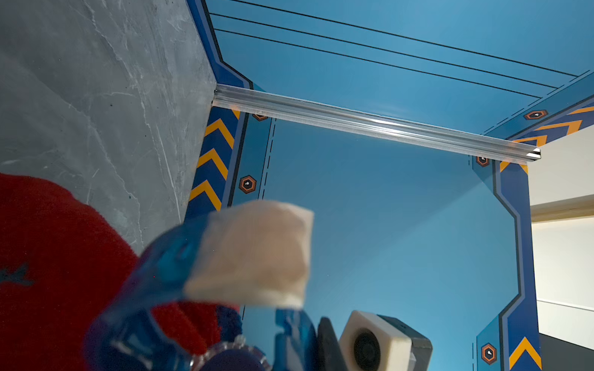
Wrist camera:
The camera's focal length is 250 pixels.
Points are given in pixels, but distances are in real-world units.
Between the point at (382, 130) and the point at (556, 27), what's the distance?
~385 mm.

Work out how far the point at (316, 49) is from the point at (418, 216).
~485 mm.

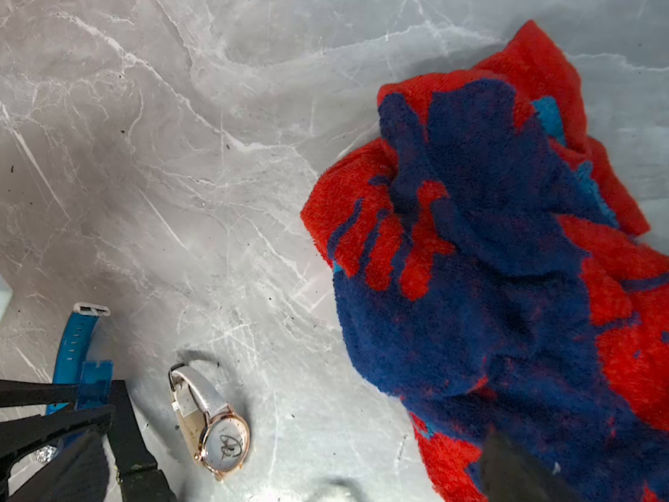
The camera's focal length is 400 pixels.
Between the point at (631, 185) and the point at (659, 111), what's the distance?
~33 mm.

Work out how far the point at (225, 103) is from the point at (630, 210).
~238 mm.

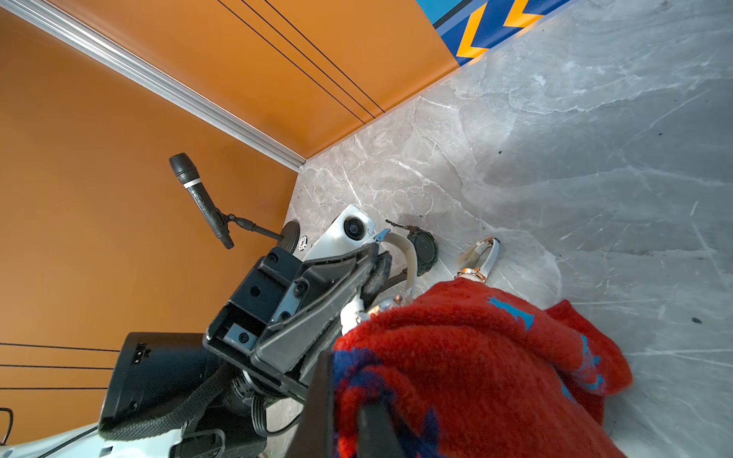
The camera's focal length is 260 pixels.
Between the point at (145, 246) and the point at (160, 59), what's the distance?
~441 mm.

Work out how far the point at (477, 88) is from the point at (525, 66).
~70 mm.

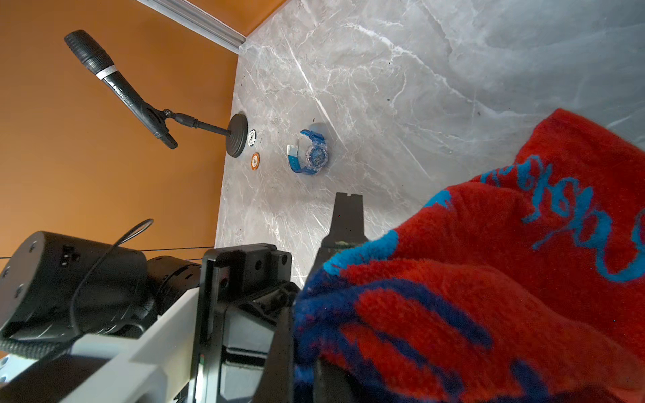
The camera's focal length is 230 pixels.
Between the point at (116, 181) and the blue watch at (312, 153), what's the distance?
~555 mm.

Work out how far the point at (51, 69) is from the point at (118, 141).
~167 mm.

